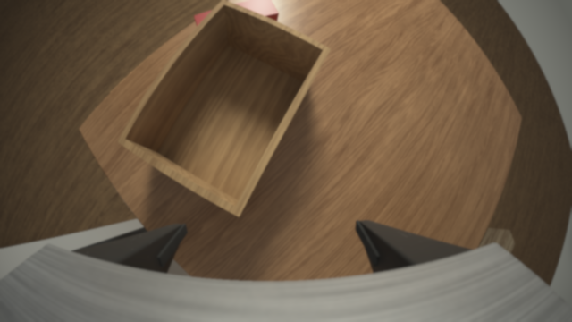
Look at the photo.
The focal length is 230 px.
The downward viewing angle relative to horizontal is 79 degrees.
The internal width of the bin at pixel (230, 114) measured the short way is 12.0 centimetres.
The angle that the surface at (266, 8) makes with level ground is 0 degrees.
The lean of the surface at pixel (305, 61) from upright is 0 degrees.
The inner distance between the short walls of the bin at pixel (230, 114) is 17.3 centimetres.
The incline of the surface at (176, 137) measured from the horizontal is 0 degrees.
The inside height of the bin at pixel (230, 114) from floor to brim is 8.3 centimetres.
